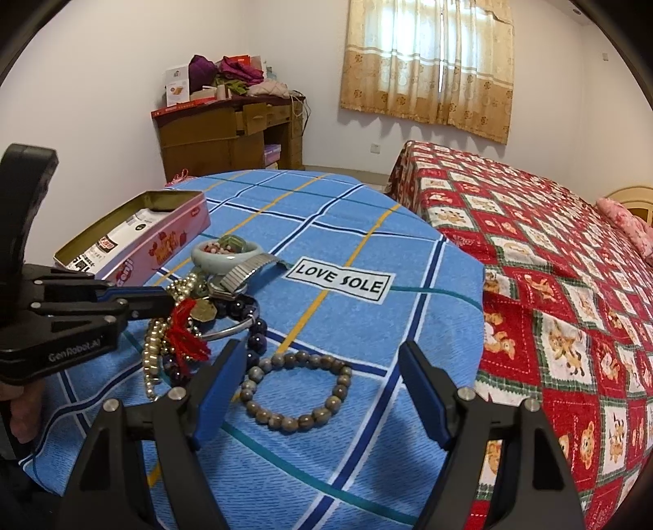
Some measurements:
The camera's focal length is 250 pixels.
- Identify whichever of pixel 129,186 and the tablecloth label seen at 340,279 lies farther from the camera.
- pixel 129,186
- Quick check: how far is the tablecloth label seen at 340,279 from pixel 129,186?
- 1440 mm
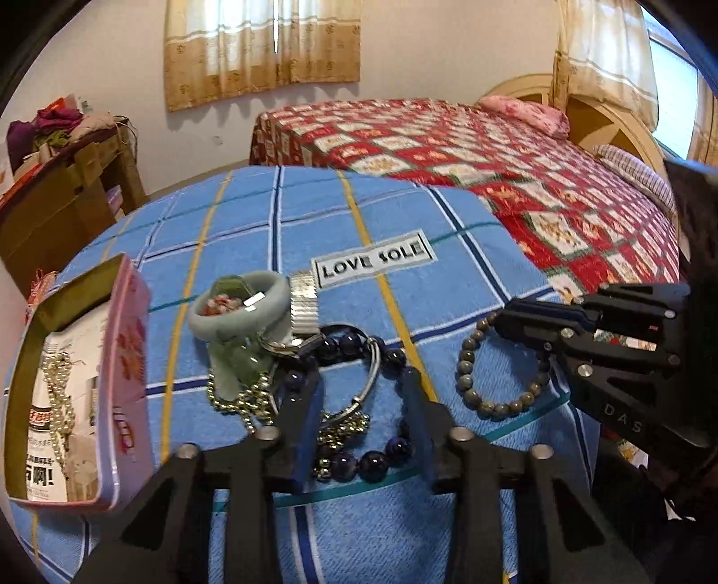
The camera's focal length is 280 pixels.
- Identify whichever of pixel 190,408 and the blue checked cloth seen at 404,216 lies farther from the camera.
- the blue checked cloth seen at 404,216
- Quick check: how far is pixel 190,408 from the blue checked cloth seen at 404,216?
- 226 mm
